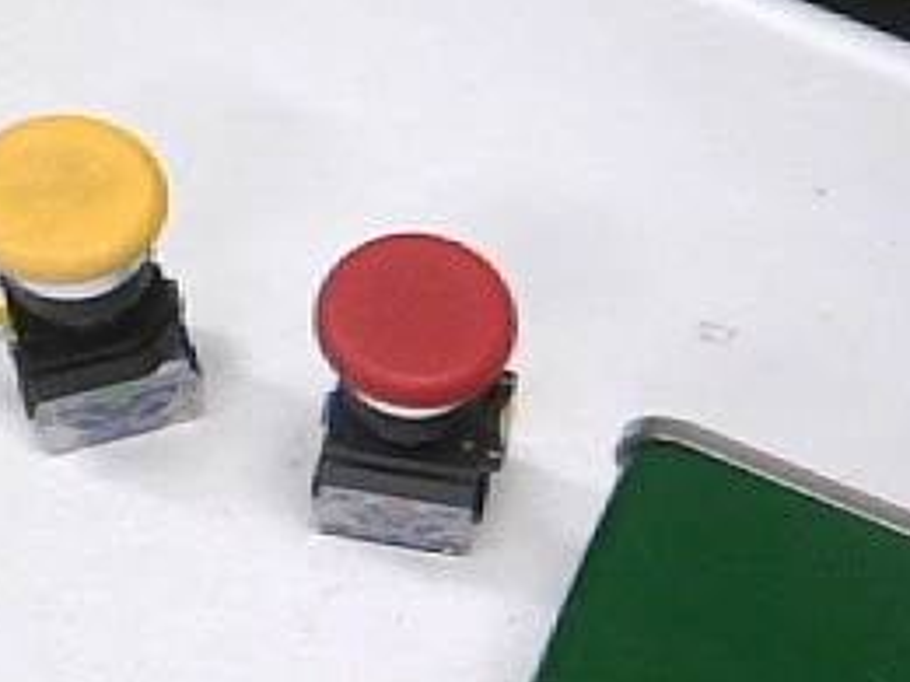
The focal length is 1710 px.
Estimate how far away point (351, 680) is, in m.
0.359
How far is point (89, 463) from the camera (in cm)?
37.5
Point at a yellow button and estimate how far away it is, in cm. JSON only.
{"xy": [64, 197], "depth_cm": 32.0}
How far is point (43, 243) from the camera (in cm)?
31.5
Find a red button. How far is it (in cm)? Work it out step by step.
Pixel: (414, 316)
Edges: (316, 321), (516, 321)
Size in pixels = 516 - 316 = 200 px
Real size ~ 3.7 cm
Depth = focal length * real size / size in pixels = 1710 * 3.7 / 200 = 31.6 cm
